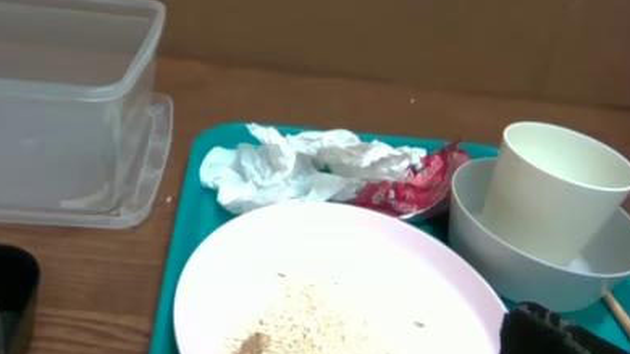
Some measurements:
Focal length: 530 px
jaws right of the cup?
=> No
Toward which side of the frame must the cup be moved to get to the plate located at x=319, y=243? Say left or right.
=> left
Ignoring horizontal offset, is the plate located at x=319, y=243 down or up from the cup in the frame?
=> down
